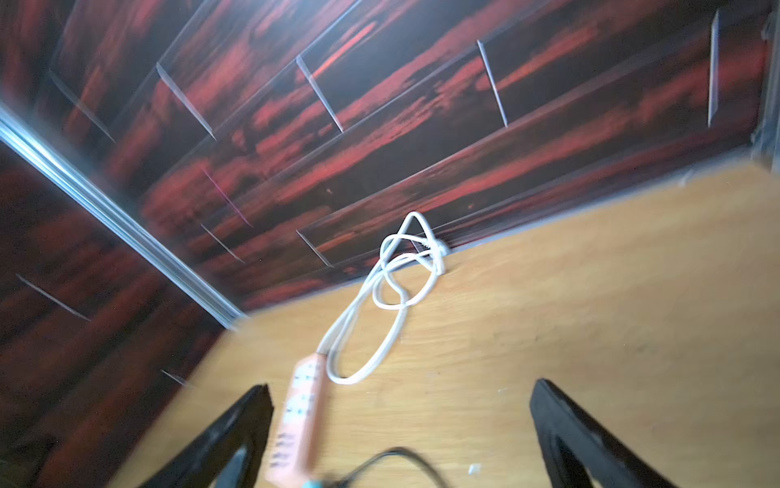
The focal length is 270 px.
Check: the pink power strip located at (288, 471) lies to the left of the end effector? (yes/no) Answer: yes
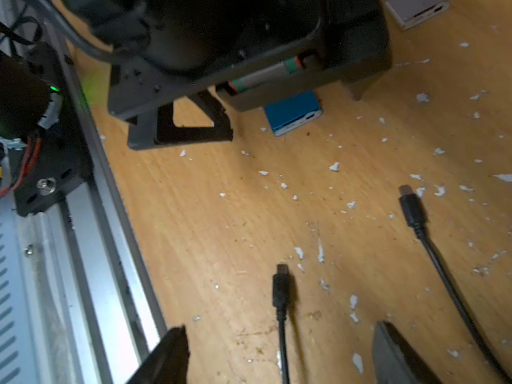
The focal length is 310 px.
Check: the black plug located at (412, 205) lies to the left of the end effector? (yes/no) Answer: no
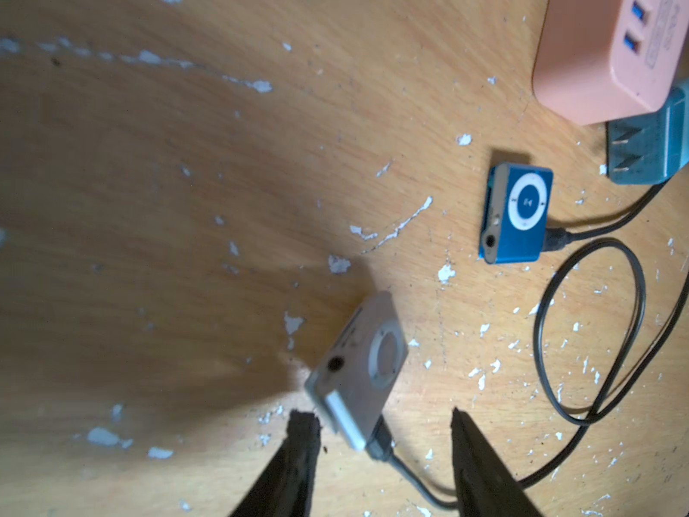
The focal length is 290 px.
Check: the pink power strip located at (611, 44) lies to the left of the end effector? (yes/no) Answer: no
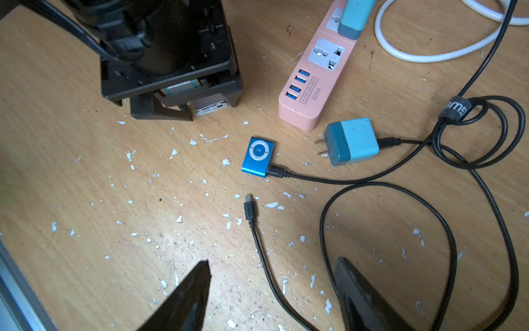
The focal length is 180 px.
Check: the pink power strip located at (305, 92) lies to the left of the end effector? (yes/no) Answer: no
